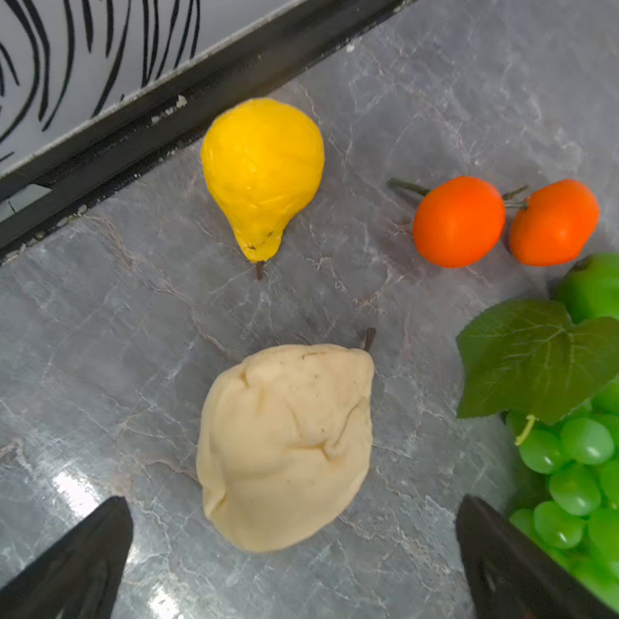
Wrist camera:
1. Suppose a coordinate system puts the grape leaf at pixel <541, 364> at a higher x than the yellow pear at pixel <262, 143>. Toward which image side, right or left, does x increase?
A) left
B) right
B
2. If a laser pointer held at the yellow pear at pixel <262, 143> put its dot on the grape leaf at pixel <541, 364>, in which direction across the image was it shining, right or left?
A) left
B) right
B
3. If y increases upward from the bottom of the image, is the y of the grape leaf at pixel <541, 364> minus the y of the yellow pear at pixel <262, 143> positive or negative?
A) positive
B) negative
B
